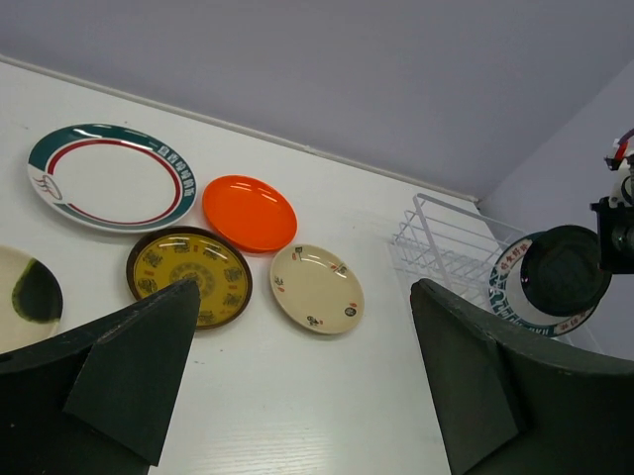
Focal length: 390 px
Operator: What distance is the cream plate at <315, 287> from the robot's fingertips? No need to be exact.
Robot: approx 42 centimetres
